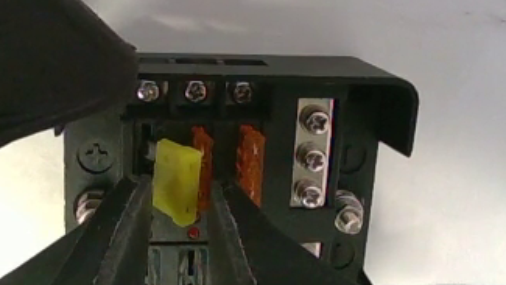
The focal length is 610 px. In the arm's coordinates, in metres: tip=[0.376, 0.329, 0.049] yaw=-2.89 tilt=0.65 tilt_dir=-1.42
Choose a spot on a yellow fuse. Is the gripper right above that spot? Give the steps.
Yellow fuse: at (176, 162)
Going straight down, the gripper lands at: (166, 185)
Error right in the image ~ 0.002 m
Error up in the image ~ 0.006 m
Image right, in the arm's axes = (cos(yaw), sin(yaw)) = (cos(-2.89), sin(-2.89)) = (-0.969, -0.249)
Image up, in the arm's axes = (-sin(yaw), cos(yaw)) = (0.249, -0.969)
Move = error right * image right + error up * image up = 0.002 * (-0.969, -0.249) + 0.006 * (0.249, -0.969) = (0.000, -0.006) m
Goal = tip + move = (0.376, 0.329) + (0.000, -0.006) = (0.376, 0.323) m
Distance to move = sqrt(0.000**2 + (-0.006)**2) = 0.006 m
Lined up (within 0.02 m)? 0.006 < 0.02, so yes
